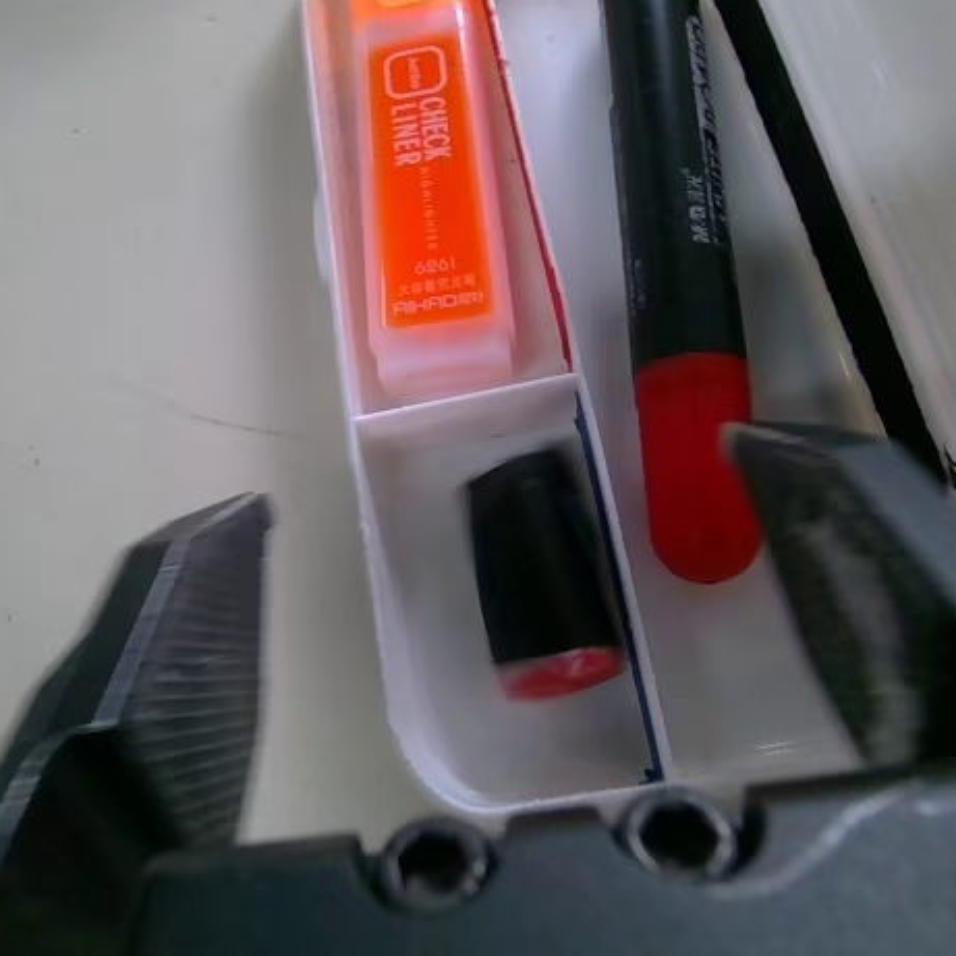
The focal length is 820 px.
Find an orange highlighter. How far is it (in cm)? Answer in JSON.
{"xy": [436, 270], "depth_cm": 13.9}
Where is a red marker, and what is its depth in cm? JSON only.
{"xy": [685, 328], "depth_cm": 12.8}
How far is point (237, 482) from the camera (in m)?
0.144
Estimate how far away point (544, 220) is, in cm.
14.4
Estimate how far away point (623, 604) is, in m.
0.125
